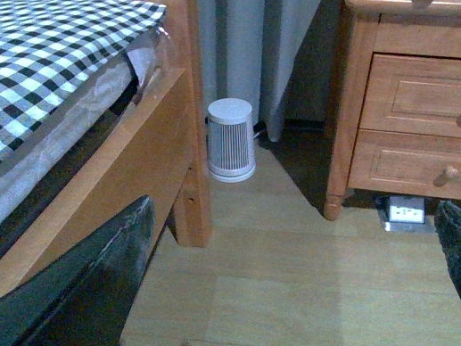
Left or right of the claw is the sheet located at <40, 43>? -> Left.
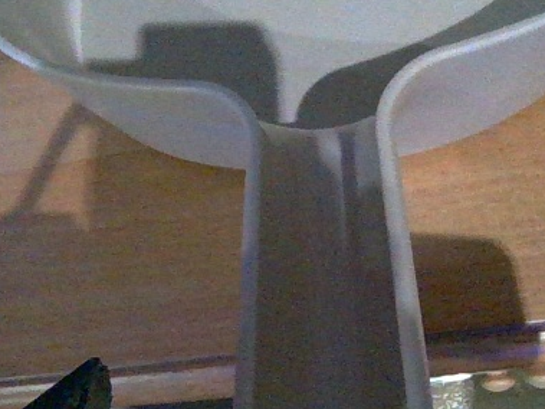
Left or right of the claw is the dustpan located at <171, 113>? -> Left.
